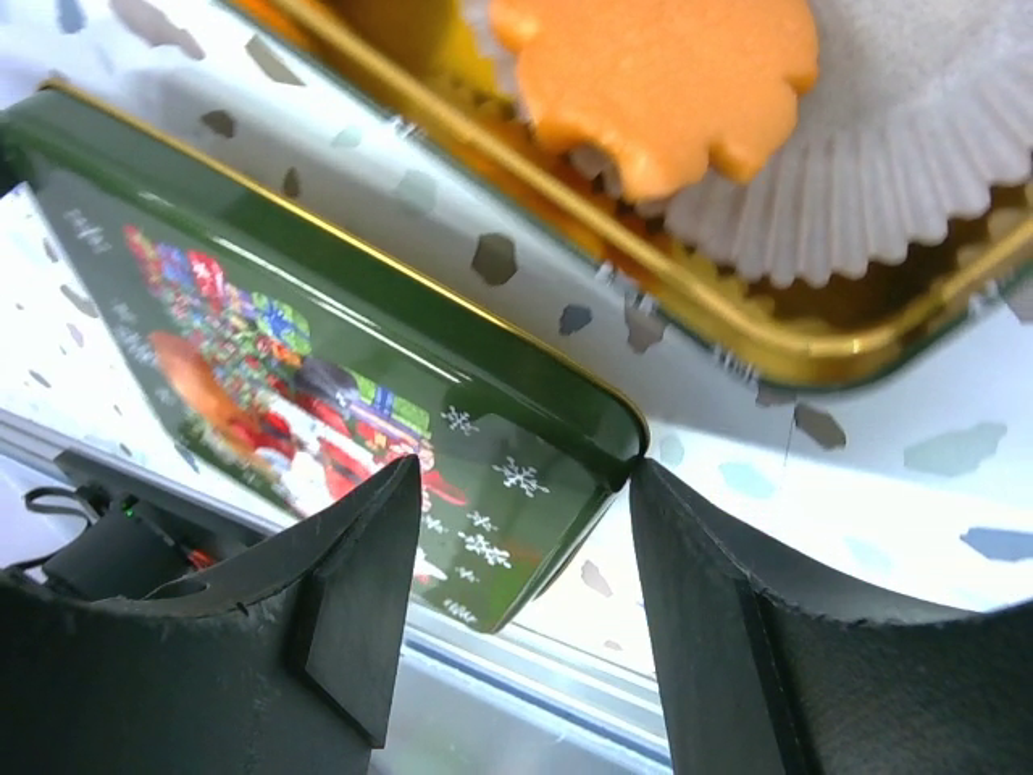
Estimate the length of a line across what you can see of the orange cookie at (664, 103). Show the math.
Actual size ~ 3.6 cm
Opposite edges: (520, 103), (798, 103)
Size in pixels = 798 - 520 = 278 px
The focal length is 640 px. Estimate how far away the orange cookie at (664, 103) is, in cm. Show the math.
Depth = focal length * actual size / size in pixels = 640 * 3.6 / 278 = 8.3 cm
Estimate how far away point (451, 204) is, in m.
0.151
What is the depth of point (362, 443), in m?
0.172
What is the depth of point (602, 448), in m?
0.130
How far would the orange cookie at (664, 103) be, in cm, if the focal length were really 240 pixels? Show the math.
Depth = focal length * actual size / size in pixels = 240 * 3.6 / 278 = 3.1 cm
